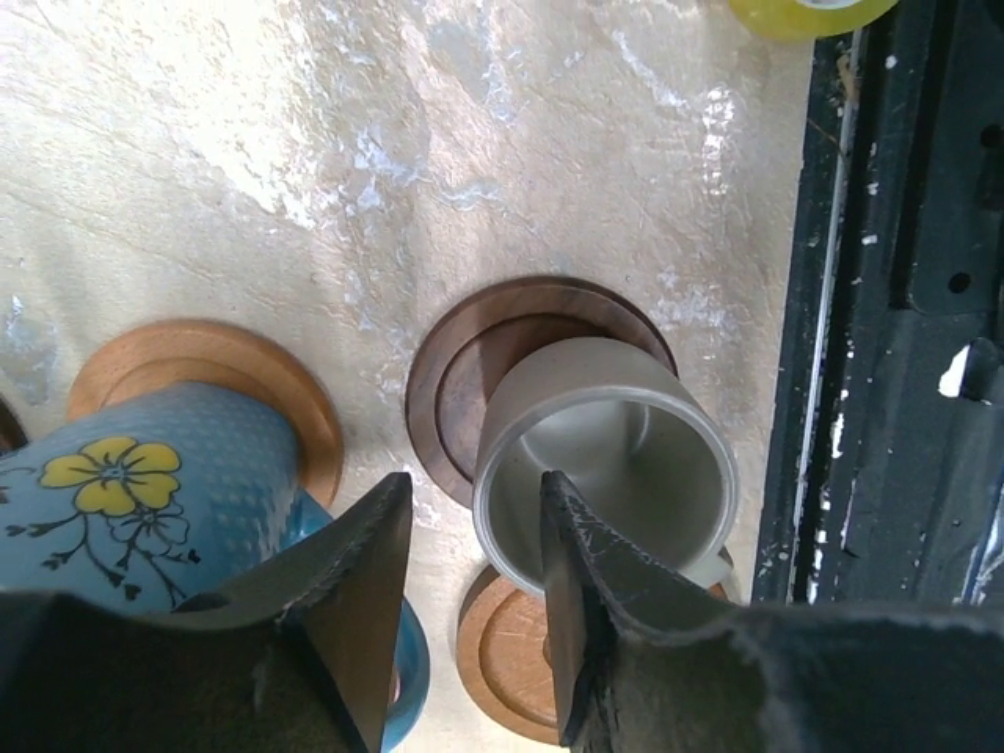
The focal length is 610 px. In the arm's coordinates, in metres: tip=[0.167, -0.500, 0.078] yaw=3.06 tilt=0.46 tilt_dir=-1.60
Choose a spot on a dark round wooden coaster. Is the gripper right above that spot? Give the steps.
Dark round wooden coaster: pixel (521, 314)
Going straight down, the gripper lands at: (476, 484)
Offset right in the image ≈ 0.011 m
Offset up in the image ≈ 0.028 m
Image right, in the arm's axes = (cos(yaw), sin(yaw)) = (cos(3.06), sin(3.06)) = (-0.997, 0.082)
Image up, in the arm's axes = (-sin(yaw), cos(yaw)) = (-0.082, -0.997)
Move = offset right * image right + offset up * image up = 0.011 * (-0.997, 0.082) + 0.028 * (-0.082, -0.997) = (-0.013, -0.027) m
Goal = tip + move = (0.167, -0.500) + (-0.013, -0.027) = (0.154, -0.527) m
Length of the move = sqrt((-0.013)^2 + (-0.027)^2) = 0.030 m
Lined up (within 0.02 m)? 0.030 >= 0.02, so no
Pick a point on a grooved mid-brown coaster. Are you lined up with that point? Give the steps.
Grooved mid-brown coaster: pixel (154, 356)
Going straight down, the gripper lands at: (476, 484)
Offset right in the image ≈ -0.105 m
Offset up in the image ≈ 0.015 m
Image right, in the arm's axes = (cos(yaw), sin(yaw)) = (cos(3.06), sin(3.06)) = (-0.997, 0.082)
Image up, in the arm's axes = (-sin(yaw), cos(yaw)) = (-0.082, -0.997)
Move = offset right * image right + offset up * image up = -0.105 * (-0.997, 0.082) + 0.015 * (-0.082, -0.997) = (0.103, -0.024) m
Goal = tip + move = (0.167, -0.500) + (0.103, -0.024) = (0.270, -0.524) m
Length of the move = sqrt(0.103^2 + (-0.024)^2) = 0.106 m
Lined up (within 0.02 m)? 0.106 >= 0.02, so no
